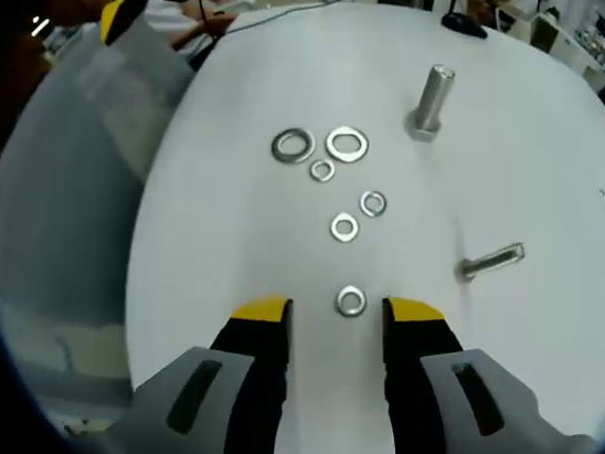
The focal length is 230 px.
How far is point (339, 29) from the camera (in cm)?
29.0
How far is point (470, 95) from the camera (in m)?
0.218
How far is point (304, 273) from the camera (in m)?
0.140
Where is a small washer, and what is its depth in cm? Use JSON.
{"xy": [343, 218], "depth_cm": 15.5}
